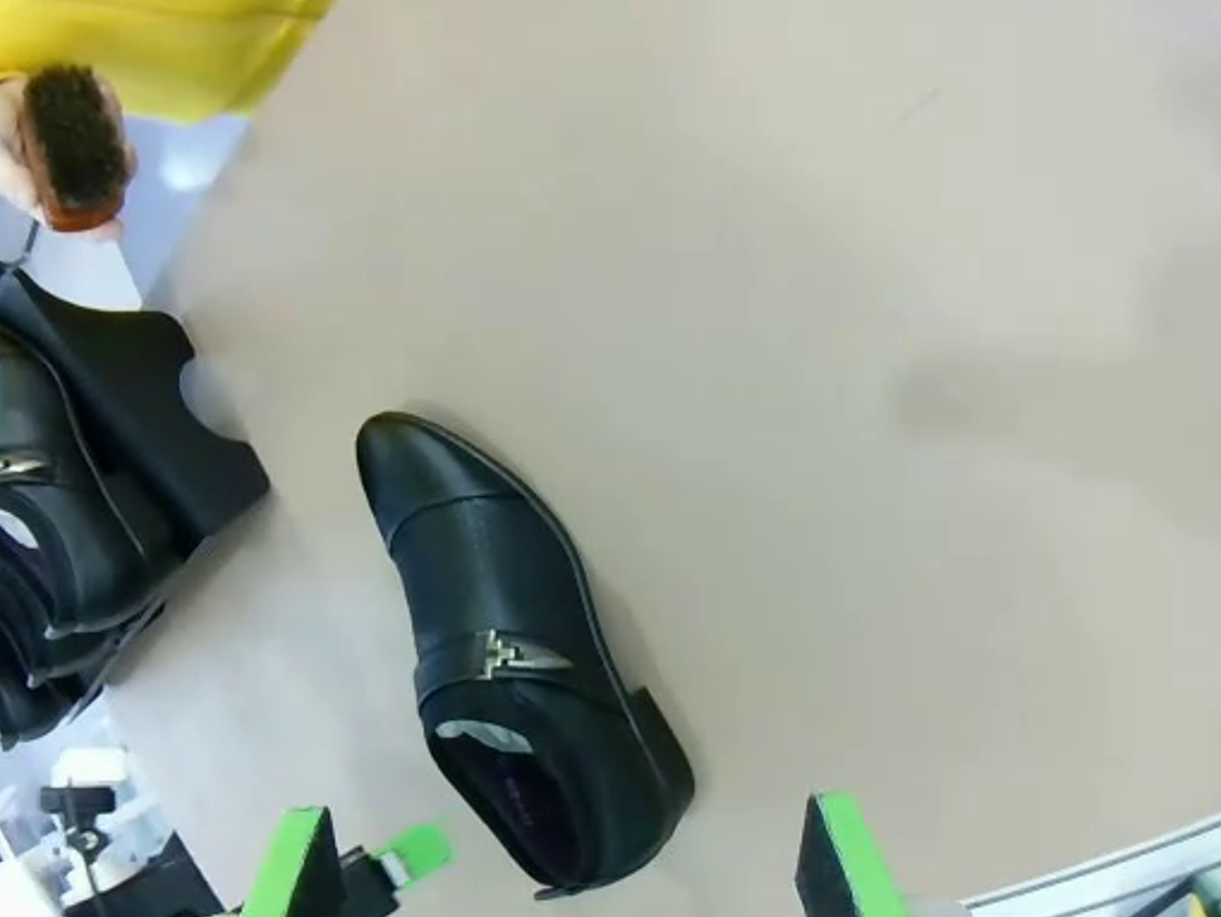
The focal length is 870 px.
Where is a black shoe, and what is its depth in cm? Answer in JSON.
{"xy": [570, 764], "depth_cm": 39.3}
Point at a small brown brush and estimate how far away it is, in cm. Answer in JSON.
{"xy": [70, 125], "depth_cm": 41.2}
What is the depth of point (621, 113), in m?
0.358
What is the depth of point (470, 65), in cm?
39.0
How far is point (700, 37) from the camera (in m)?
0.325
